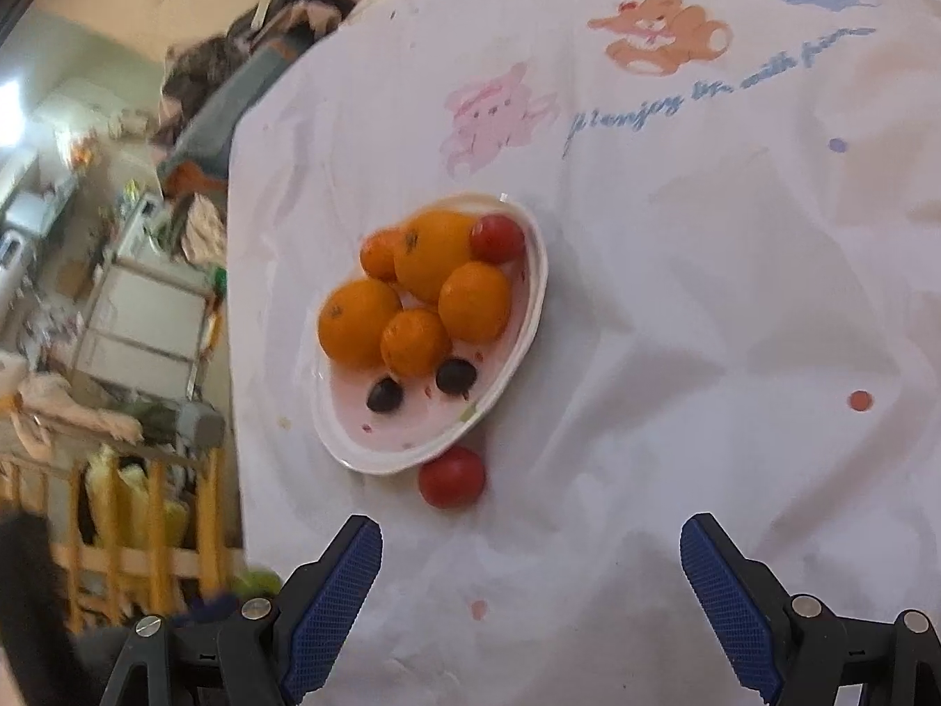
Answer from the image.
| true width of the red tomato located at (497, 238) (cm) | 3.0 |
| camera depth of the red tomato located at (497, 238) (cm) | 22.0 |
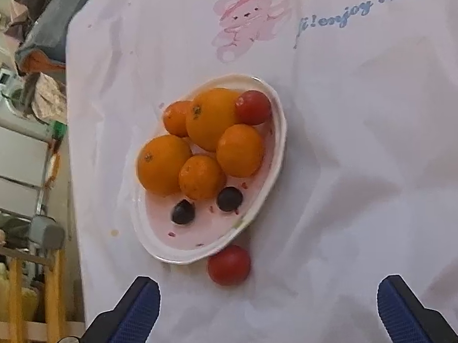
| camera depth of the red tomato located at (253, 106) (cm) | 25.4 |
